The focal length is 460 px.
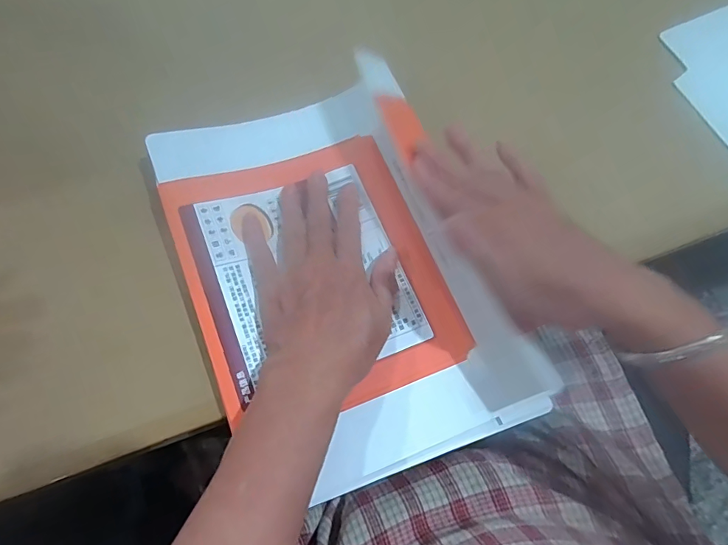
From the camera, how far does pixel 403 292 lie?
1.162ft

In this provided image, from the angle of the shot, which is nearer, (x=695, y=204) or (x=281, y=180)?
(x=281, y=180)

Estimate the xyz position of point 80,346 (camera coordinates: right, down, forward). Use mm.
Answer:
(-210, 55, 324)

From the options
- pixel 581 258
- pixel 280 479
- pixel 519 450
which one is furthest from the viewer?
pixel 519 450

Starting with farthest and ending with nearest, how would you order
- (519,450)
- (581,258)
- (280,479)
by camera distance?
(519,450), (581,258), (280,479)

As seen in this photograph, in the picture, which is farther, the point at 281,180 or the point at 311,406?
the point at 281,180

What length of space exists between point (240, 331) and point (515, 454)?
0.28 metres

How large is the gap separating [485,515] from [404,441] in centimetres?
11.7

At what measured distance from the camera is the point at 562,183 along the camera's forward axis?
20.88 inches

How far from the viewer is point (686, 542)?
370mm

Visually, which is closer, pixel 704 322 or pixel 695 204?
pixel 704 322

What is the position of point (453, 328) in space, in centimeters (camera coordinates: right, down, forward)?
(6.6, 4.2, 34.6)

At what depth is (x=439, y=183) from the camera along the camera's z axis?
1.046ft

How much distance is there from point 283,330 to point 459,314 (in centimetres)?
13.4

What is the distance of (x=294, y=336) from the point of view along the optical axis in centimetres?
29.6

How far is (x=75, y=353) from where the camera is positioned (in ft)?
1.05

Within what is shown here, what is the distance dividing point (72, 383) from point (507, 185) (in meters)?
0.33

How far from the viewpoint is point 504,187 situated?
309mm

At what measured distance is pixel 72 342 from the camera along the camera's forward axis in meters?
0.32

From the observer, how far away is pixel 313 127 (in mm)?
398

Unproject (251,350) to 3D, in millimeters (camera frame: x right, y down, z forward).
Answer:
(-80, 55, 319)

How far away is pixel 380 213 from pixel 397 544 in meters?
0.26

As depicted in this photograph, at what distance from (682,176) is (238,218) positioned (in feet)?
1.38
